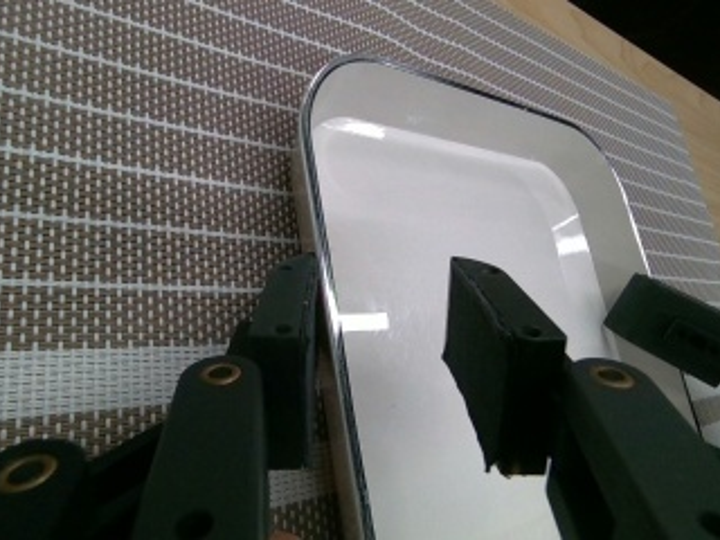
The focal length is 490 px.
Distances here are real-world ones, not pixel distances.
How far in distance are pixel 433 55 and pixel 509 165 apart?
50 mm

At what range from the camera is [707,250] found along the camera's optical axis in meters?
0.295

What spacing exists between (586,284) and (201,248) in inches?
5.95

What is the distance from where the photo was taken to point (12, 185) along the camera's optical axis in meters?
0.087

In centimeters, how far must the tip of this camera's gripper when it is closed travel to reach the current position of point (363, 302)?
1.0

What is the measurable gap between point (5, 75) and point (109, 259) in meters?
0.041

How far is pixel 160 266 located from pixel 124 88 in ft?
0.136

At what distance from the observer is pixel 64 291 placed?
88mm

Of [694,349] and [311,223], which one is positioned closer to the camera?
[311,223]

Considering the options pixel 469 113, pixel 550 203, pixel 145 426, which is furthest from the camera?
pixel 550 203

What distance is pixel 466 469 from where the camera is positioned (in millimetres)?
130

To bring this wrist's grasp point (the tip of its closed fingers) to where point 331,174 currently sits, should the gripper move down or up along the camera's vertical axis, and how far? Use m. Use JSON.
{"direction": "up", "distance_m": 0.033}

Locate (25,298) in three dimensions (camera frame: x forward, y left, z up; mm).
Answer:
(84, 59, -5)

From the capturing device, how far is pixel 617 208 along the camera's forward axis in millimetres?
196

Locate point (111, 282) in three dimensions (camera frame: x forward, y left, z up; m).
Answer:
(0.093, 0.049, -0.002)

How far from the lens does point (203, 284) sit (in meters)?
0.105

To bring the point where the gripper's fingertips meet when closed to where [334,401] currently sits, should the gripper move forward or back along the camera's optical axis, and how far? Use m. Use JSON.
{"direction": "back", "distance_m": 0.022}

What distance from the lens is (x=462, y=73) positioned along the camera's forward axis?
19.0 centimetres

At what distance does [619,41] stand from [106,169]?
1.058 feet

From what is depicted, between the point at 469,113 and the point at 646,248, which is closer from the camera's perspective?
the point at 469,113

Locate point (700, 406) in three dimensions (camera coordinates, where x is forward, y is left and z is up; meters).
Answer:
(0.232, -0.159, -0.064)

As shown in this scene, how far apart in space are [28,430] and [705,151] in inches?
16.15

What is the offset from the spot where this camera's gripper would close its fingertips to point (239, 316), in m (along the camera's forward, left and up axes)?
(-0.007, 0.032, -0.003)

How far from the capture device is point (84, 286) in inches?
3.55

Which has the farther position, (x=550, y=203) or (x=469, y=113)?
(x=550, y=203)

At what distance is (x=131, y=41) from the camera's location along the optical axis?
4.34 inches

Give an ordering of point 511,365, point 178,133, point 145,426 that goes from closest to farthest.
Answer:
point 511,365 → point 145,426 → point 178,133
